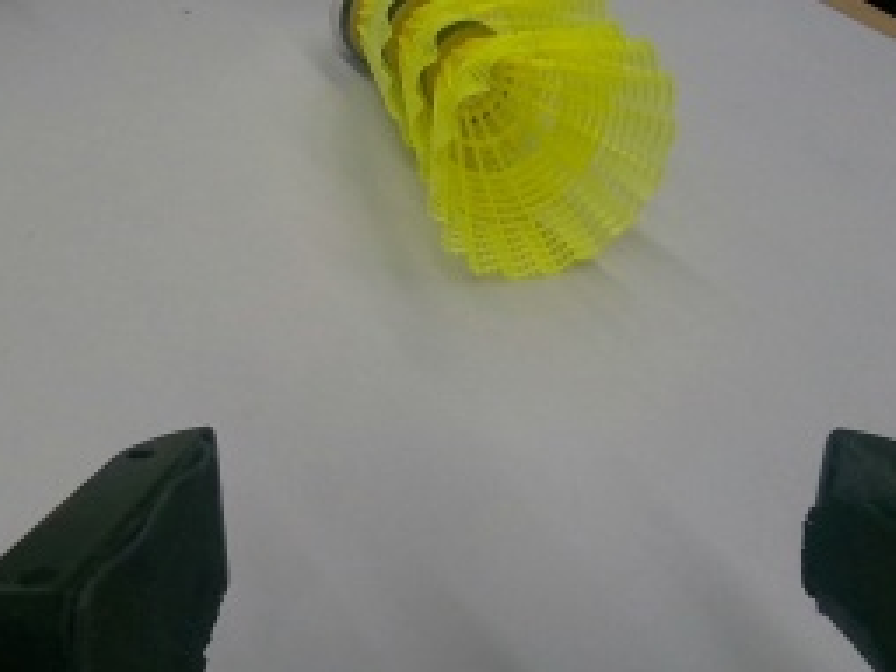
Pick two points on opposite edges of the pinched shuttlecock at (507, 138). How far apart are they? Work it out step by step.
Physical size ≈ 6.8 cm
Edge pixels: (404, 138), (670, 138)
Size in the image = 670 - 404 = 266 px
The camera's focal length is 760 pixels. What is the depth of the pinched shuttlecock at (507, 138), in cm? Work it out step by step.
Distance = focal length · physical size / size in the image = 760 · 6.8 / 266 = 19.4 cm
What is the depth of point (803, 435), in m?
0.179
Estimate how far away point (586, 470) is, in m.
0.163
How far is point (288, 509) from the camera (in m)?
0.146
